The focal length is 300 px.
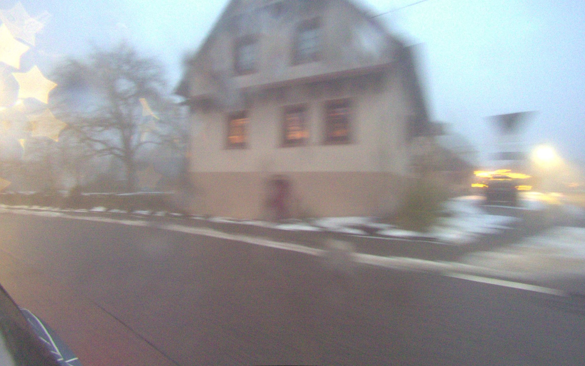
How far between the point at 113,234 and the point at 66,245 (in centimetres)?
171

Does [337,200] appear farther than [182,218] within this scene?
No

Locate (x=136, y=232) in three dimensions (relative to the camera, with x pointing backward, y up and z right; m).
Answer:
(-9.30, -1.51, -4.64)

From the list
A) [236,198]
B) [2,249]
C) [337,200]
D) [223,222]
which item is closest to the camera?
[2,249]

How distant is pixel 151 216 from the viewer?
43.2ft

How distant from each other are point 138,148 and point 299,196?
15871 mm

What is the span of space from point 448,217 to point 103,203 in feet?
54.1

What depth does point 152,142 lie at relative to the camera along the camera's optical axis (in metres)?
21.4

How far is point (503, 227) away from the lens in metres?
7.85

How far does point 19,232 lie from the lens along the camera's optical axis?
32.0ft

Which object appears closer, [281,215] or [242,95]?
[242,95]

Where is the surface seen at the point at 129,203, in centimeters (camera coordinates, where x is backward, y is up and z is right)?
(-1509, -102, -785)

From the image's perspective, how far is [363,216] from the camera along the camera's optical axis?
9.42 metres

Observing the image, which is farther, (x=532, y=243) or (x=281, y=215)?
(x=281, y=215)

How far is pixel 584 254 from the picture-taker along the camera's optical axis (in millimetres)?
4995

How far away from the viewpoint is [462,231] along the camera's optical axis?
23.4ft

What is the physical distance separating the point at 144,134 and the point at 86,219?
10.6m

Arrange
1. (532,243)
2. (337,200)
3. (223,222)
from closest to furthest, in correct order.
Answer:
(532,243) < (337,200) < (223,222)

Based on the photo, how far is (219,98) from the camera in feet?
5.74

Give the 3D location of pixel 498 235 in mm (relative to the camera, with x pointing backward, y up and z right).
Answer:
(-7065, -1196, 4892)

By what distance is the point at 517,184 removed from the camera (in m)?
13.7

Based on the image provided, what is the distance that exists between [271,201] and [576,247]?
8299 millimetres

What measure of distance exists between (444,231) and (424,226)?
45 centimetres
